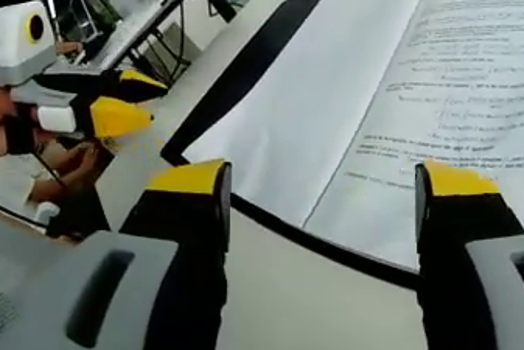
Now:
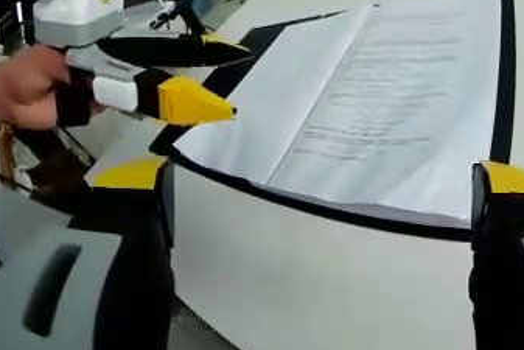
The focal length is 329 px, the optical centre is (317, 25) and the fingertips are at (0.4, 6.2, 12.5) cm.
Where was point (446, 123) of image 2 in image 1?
out of view
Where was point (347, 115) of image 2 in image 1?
[425, 117]
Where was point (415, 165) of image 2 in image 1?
out of view
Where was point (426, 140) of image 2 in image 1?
out of view
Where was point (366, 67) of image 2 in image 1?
[443, 41]
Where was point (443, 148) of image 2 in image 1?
out of view
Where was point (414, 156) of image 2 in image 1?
out of view
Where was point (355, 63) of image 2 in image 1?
[425, 35]
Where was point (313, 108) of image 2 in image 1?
[370, 105]
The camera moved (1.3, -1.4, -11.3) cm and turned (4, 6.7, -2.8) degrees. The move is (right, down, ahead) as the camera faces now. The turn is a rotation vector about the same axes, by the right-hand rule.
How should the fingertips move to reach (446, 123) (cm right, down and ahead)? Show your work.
In image 1: out of view, so can't triangulate
Depth by eye ≈ 24.0 cm
Right of the camera ≈ 10.3 cm
Down from the camera ≈ 7.8 cm
Offset = (right, down, depth) - fingertips = (10.3, 7.8, 24.0) - (0.4, 6.2, 12.5) = (9.9, 1.6, 11.5) cm
Between the fingers? no
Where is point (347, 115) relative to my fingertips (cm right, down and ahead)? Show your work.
In image 1: (425, 117)
Lens distortion: too large to triangulate
Depth by eye ≈ 30.8 cm
Right of the camera ≈ 2.9 cm
Down from the camera ≈ 8.7 cm
Offset = (right, down, depth) - fingertips = (2.9, 8.7, 30.8) - (0.4, 6.2, 12.5) = (2.5, 2.5, 18.3) cm
Between the fingers? no
